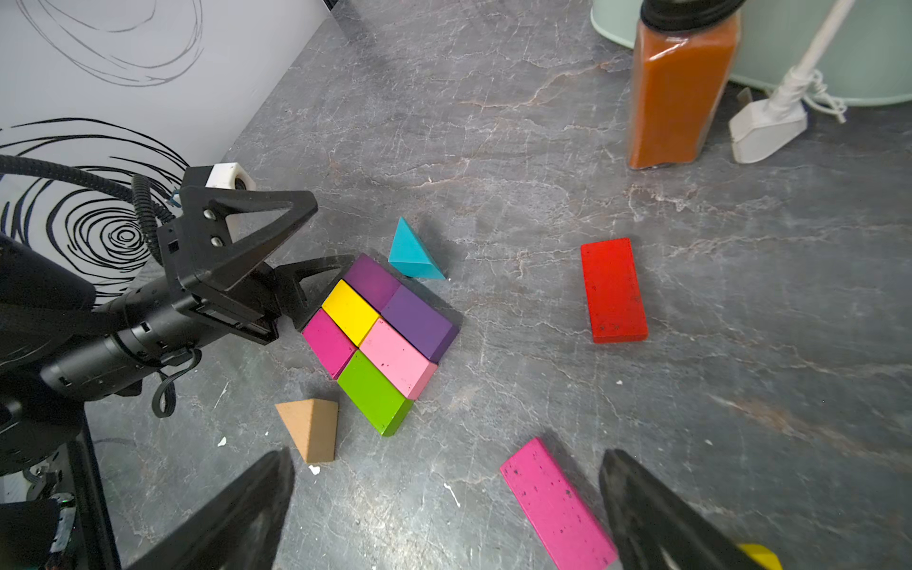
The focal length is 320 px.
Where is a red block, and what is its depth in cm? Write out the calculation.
Pixel: (609, 271)
Edge pixels: (605, 241), (621, 341)
Size in the image = √((621 − 605)² + (341 − 241)²) = 101 px
Physical size ≈ 6.2 cm
Distance from the camera = focal length × physical size / size in the image = 320 × 6.2 / 101 = 19.6 cm
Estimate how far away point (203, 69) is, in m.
0.52
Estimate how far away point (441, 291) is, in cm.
26.4
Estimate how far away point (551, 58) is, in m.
0.31
